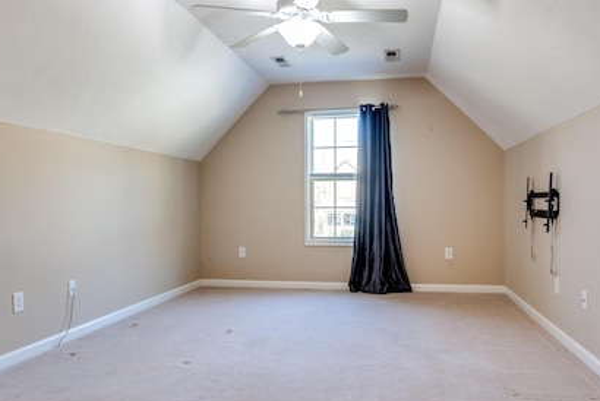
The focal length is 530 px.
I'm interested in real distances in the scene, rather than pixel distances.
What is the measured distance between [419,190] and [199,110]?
8.59 ft

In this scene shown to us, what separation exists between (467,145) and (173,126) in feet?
10.6

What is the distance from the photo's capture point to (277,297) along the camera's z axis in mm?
5687

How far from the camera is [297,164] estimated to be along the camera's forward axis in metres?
6.28

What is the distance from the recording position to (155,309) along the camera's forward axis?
5.04 m

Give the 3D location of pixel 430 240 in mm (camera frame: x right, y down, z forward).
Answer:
(1450, 444, 6070)

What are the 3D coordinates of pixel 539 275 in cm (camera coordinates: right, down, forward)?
(199, 63, 464)

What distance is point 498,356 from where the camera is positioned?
12.1 ft

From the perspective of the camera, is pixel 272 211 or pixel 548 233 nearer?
pixel 548 233

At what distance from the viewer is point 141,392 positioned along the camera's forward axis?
9.40ft

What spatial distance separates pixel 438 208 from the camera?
6.07 m

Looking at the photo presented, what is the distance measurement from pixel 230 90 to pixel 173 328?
2510 millimetres

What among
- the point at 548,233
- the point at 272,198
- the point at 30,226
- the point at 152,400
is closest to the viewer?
the point at 152,400

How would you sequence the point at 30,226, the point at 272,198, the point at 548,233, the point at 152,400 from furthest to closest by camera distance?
the point at 272,198 → the point at 548,233 → the point at 30,226 → the point at 152,400

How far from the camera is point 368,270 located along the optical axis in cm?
600

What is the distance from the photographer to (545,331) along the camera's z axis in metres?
4.33

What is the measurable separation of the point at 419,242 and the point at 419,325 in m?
1.73

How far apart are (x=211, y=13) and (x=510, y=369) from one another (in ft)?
10.2

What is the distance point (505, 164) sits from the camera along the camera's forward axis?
592 centimetres

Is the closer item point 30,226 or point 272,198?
point 30,226

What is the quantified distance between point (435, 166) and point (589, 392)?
3363 millimetres

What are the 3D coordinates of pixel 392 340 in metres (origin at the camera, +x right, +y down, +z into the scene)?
(0.68, 1.03, 4.03)

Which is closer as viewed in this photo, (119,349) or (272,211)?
(119,349)
